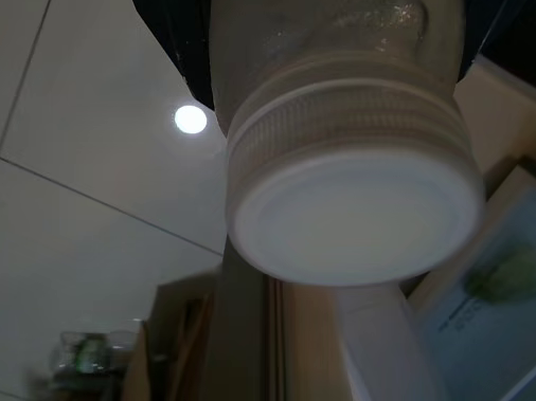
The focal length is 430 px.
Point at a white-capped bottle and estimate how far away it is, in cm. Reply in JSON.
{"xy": [338, 94], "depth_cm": 5.6}
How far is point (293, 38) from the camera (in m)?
0.060
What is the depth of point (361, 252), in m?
0.069
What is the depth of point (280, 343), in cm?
7.5
